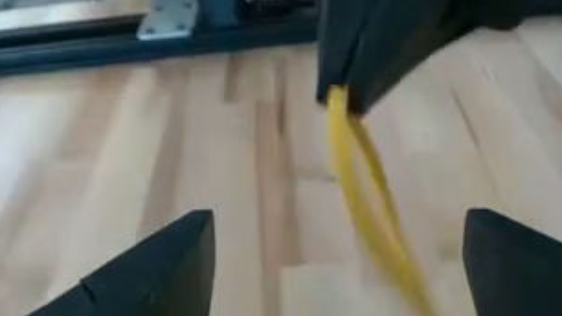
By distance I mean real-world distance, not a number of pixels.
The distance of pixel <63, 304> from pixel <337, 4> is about 82 mm.
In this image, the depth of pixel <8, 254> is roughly 367 mm.
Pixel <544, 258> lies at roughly 83 mm from the camera.
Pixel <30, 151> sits 457 mm from the camera.
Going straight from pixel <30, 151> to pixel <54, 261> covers 134 mm.
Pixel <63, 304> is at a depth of 70 mm.
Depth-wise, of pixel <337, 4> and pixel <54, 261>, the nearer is pixel <337, 4>.
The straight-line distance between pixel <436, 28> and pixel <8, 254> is 316 mm.
